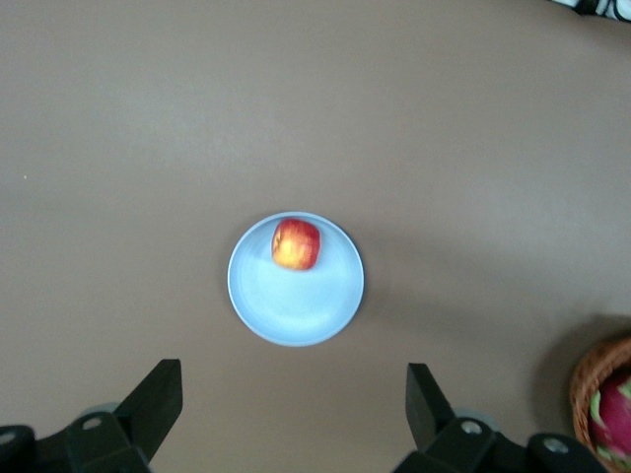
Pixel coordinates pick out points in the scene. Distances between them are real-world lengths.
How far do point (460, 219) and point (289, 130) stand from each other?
290 mm

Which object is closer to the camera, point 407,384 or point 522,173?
point 407,384

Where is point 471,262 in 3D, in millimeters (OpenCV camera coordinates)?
(236, 33, 586)

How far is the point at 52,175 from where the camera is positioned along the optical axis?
1.871 ft

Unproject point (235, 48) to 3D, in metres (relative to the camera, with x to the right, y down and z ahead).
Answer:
(-0.120, -0.278, 0.549)

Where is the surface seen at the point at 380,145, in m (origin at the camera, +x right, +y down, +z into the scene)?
(0.091, -0.142, 0.565)

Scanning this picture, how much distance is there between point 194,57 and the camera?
0.55 m

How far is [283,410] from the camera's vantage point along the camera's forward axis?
2.017 ft

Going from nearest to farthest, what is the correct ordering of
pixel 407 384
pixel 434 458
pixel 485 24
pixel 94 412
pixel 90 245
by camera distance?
pixel 434 458, pixel 94 412, pixel 407 384, pixel 485 24, pixel 90 245

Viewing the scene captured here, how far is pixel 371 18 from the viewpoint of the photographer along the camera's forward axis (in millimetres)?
545

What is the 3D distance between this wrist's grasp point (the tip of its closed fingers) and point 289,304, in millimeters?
426

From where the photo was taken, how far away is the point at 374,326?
23.54 inches

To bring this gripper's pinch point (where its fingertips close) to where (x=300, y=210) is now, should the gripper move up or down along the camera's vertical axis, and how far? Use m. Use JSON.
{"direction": "up", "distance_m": 0.108}

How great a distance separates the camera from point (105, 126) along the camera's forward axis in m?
0.56

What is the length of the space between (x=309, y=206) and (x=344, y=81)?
189 mm

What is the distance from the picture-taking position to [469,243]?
22.93 inches

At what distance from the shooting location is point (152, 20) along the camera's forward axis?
21.46 inches

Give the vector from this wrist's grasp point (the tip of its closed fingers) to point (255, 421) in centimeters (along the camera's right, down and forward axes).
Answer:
(-9.1, 23.0, 45.3)

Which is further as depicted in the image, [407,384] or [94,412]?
[407,384]

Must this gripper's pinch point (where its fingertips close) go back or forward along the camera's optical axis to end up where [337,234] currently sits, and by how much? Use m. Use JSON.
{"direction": "forward", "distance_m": 0.401}

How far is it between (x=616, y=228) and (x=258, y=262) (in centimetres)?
54.9

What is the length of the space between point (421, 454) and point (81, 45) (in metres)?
0.68

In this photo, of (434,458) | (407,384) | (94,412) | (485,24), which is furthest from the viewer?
(485,24)

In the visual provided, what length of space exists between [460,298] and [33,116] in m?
0.70

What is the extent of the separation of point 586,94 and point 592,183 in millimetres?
132

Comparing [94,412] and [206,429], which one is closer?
[94,412]

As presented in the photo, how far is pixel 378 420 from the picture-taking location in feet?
2.02
